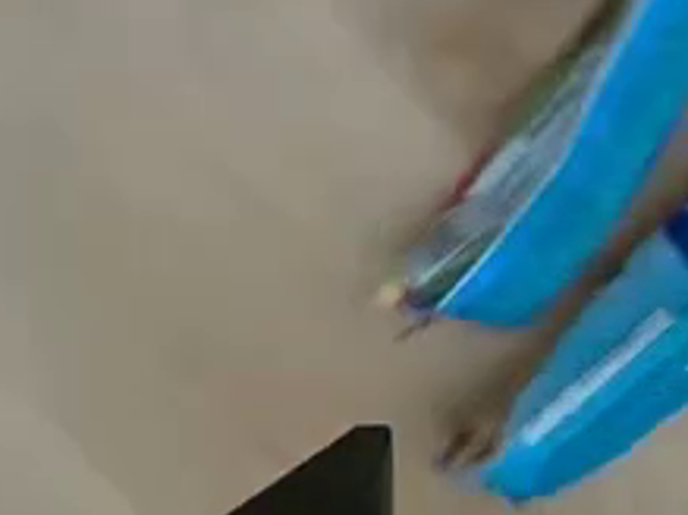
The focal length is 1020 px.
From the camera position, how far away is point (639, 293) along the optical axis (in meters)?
0.222

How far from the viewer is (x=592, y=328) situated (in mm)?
228

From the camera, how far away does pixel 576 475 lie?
0.248 m

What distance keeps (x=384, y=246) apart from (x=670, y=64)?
86mm

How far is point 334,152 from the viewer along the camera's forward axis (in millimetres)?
252

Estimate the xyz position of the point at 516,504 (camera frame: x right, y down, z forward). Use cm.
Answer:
(4.8, 6.8, 27.6)

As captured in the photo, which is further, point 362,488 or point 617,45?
point 617,45

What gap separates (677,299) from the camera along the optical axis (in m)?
0.219

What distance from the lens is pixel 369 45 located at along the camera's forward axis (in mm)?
241

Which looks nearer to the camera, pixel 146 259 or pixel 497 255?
pixel 497 255

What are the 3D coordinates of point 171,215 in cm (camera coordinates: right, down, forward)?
(-4.3, -1.1, 26.6)

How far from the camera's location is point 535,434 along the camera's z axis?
23.8cm

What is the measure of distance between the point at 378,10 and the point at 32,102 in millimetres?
91

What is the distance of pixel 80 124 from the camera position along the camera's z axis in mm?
262

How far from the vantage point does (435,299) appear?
23.3cm

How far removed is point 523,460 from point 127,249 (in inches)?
4.55

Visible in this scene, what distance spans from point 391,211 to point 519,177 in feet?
0.142

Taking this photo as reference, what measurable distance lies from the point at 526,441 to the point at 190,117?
11.4 cm

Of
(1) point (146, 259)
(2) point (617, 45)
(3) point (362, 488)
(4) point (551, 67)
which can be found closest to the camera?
(3) point (362, 488)

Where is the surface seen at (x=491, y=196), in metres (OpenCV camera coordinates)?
(0.033, -0.013, 0.225)

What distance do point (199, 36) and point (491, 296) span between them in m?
0.093

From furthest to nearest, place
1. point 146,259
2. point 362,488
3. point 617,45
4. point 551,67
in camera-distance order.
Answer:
point 146,259
point 551,67
point 617,45
point 362,488

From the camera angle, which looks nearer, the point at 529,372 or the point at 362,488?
the point at 362,488
